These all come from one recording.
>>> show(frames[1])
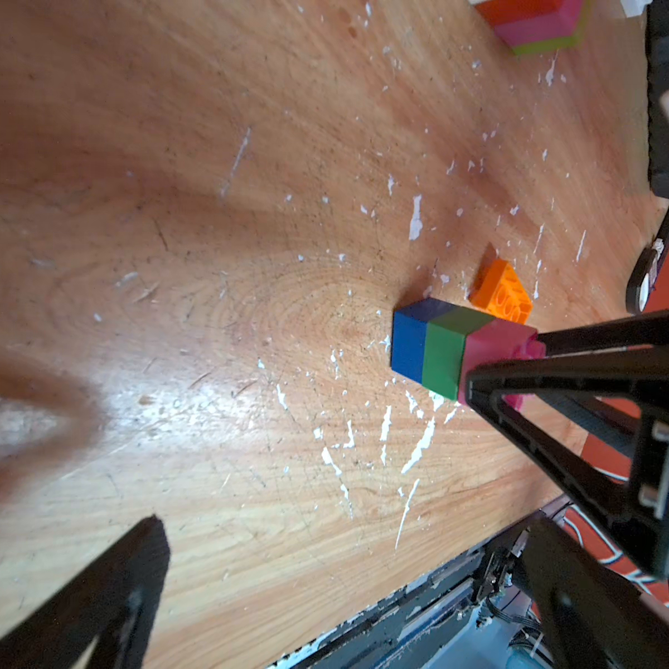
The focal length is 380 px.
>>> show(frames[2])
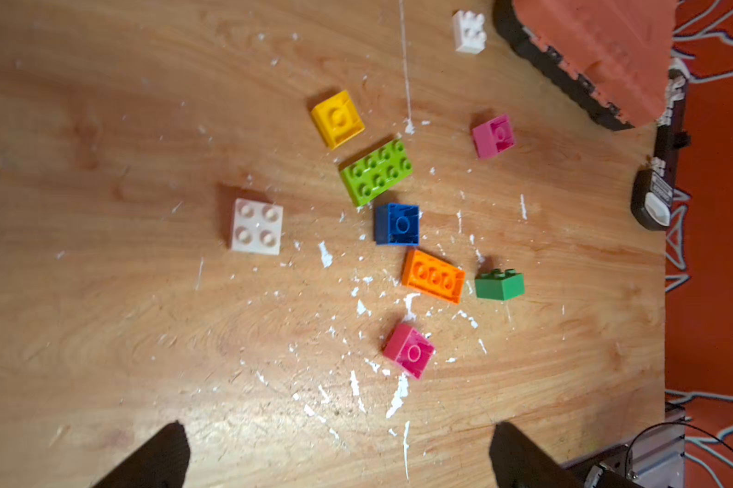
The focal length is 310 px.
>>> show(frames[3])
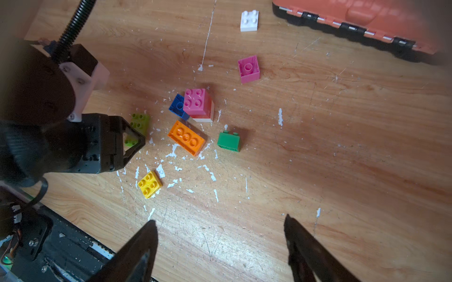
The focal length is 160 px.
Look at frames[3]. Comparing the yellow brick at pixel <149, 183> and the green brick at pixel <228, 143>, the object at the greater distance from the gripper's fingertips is the yellow brick.
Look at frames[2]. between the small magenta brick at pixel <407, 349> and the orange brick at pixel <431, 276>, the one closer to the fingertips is the small magenta brick.
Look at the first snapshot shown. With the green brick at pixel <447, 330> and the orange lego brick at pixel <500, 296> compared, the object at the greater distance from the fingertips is the orange lego brick.
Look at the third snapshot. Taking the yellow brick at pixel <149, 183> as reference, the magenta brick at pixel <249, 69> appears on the right side in the photo.
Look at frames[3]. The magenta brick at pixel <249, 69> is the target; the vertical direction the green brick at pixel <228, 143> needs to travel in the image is up.
